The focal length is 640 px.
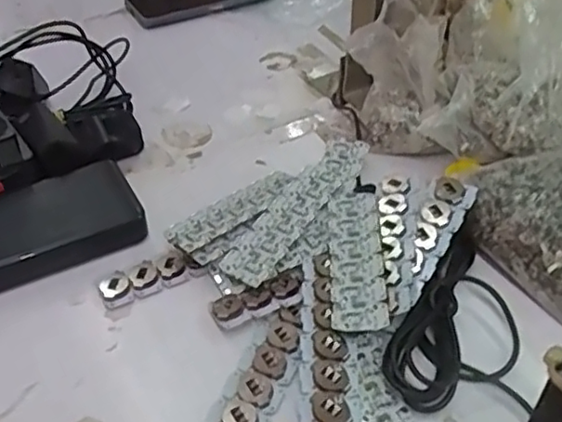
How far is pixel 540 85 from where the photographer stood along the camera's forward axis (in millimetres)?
425

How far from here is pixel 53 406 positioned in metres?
0.32

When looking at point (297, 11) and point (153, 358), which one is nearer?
point (153, 358)

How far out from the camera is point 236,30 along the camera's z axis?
668 millimetres

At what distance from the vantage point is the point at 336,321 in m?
0.34

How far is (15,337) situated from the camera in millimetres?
356

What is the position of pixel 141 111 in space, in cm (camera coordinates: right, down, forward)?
(-11.9, -8.5, 53.5)

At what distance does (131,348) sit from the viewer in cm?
35.3

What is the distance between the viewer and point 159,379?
337mm

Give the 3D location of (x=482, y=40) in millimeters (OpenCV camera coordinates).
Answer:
(148, -126, 474)

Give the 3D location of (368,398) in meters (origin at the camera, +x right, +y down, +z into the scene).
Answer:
(0.043, 0.093, 0.323)

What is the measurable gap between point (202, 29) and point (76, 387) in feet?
1.47

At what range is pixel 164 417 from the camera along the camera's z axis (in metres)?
0.32

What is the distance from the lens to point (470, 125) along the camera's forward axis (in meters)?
0.44

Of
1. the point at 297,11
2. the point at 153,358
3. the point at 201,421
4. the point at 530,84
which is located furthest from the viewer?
the point at 297,11

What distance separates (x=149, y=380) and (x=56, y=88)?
29.6cm

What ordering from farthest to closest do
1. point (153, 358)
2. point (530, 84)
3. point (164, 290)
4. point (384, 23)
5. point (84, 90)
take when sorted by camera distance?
point (84, 90)
point (384, 23)
point (530, 84)
point (164, 290)
point (153, 358)

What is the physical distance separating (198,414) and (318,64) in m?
0.38

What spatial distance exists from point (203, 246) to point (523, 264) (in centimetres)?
18.6

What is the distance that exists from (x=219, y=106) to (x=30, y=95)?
15.9cm

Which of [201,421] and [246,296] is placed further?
[246,296]

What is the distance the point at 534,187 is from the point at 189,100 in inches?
11.92

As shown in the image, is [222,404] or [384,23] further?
[384,23]
